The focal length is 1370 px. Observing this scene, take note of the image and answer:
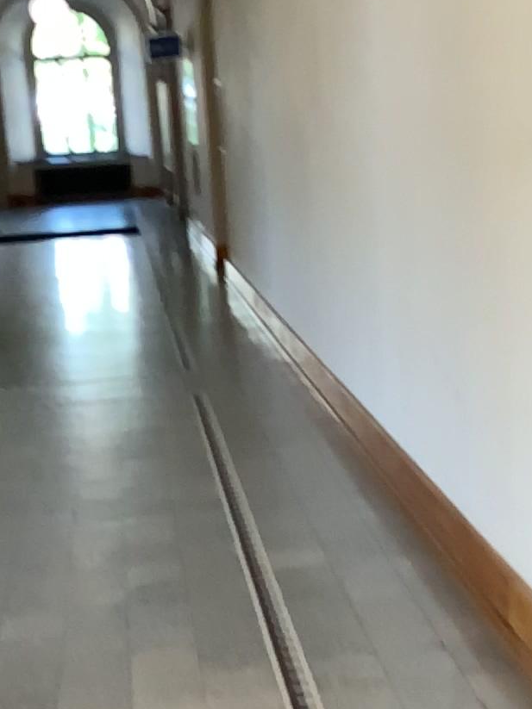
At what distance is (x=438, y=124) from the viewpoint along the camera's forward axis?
4.19 m

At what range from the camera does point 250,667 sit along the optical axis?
3722 mm

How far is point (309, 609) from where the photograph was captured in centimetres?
410

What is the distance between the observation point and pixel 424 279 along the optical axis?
14.9 feet

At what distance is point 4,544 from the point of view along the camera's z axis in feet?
16.1
